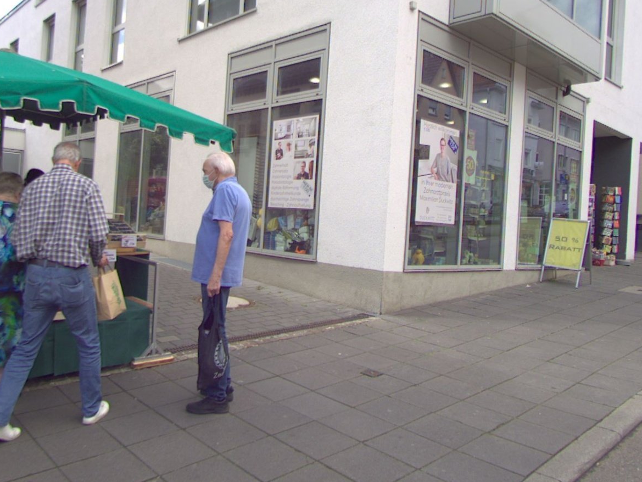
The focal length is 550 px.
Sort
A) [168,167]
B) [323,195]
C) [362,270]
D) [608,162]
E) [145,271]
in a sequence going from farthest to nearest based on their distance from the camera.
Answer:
1. [608,162]
2. [168,167]
3. [323,195]
4. [362,270]
5. [145,271]

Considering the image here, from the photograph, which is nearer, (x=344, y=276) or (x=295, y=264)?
(x=344, y=276)

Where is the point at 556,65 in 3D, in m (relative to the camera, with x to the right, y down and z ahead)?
(4.20, -3.06, 10.28)

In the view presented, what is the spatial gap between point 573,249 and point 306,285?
516 cm

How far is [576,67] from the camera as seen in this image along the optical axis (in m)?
9.95

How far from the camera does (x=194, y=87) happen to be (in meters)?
10.2

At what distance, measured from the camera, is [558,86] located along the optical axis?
10.6 m

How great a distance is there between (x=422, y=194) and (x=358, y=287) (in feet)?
4.90

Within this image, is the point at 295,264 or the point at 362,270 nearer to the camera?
the point at 362,270

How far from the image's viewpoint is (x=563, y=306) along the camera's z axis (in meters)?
8.04

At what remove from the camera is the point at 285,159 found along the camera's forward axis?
848 centimetres

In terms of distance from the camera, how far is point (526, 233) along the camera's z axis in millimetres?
10929

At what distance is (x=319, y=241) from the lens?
7.93 m

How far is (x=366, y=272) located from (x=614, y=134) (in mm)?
10025

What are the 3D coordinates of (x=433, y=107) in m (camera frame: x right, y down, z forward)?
(1.51, -1.75, 7.59)

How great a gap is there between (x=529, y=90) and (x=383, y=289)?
4878mm

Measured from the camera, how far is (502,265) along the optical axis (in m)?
9.35

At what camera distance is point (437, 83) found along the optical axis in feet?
25.8

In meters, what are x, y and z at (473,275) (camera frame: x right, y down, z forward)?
(2.28, 0.49, 8.75)

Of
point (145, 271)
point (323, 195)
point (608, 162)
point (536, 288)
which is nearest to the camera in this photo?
point (145, 271)

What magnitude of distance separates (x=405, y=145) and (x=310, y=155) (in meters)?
1.51

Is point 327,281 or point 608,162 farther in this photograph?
point 608,162

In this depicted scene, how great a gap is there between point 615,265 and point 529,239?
283 cm
